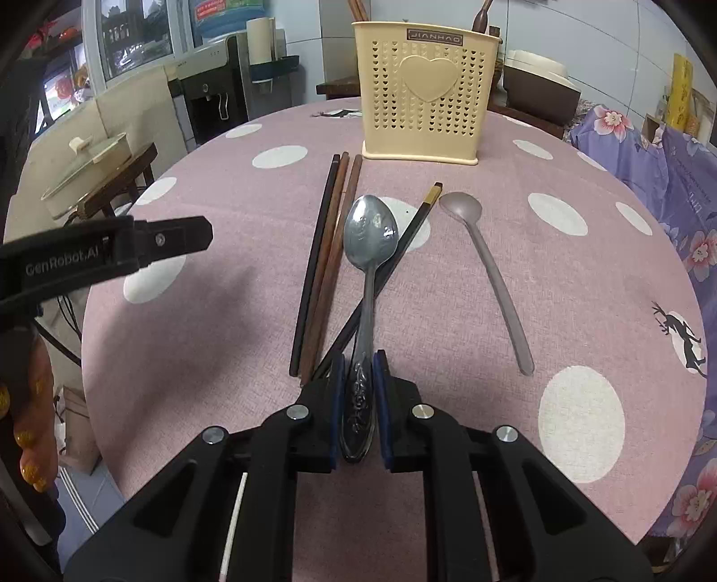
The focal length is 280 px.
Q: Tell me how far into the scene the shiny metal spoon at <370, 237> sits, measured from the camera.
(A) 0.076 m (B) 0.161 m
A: B
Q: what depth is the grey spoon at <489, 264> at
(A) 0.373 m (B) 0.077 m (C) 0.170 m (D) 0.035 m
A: C
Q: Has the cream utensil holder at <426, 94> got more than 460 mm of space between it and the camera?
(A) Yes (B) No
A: B
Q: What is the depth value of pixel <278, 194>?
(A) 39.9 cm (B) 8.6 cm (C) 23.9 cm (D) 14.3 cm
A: C
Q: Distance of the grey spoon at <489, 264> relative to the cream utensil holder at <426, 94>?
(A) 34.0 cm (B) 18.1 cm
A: B
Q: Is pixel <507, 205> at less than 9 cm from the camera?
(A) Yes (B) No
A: B
